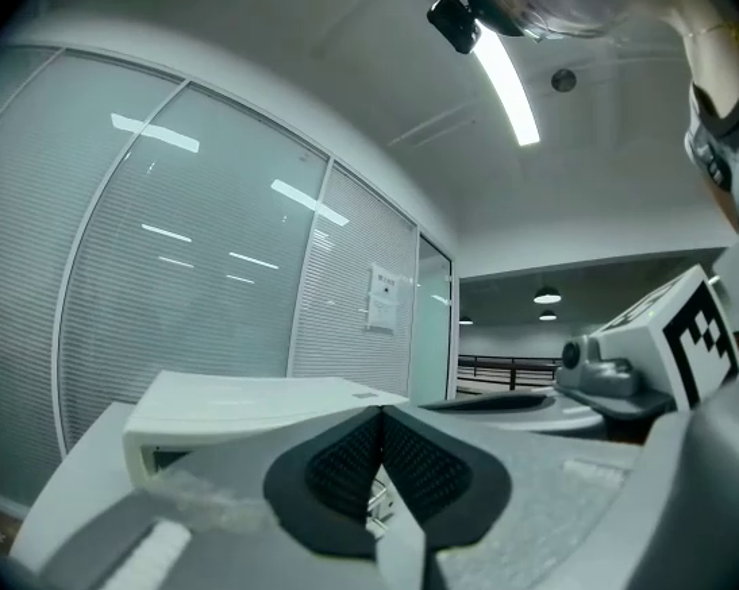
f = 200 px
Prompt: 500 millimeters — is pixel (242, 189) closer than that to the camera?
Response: no

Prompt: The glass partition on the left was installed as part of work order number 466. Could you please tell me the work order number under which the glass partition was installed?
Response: The glass partition was installed under work order number 466.

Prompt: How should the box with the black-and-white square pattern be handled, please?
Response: Please hold it gently by its edges and avoid scratching or covering the printed pattern, as it may be a marker that cameras need to read.

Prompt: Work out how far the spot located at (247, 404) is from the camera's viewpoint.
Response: 249 millimeters

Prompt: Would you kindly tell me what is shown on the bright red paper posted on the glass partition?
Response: The paper posted on the glass partition is actually white rather than bright red, and its printing is too small to read clearly.

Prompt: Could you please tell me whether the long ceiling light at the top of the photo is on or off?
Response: The long ceiling light is on.

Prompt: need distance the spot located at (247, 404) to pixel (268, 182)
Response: 1133 millimeters

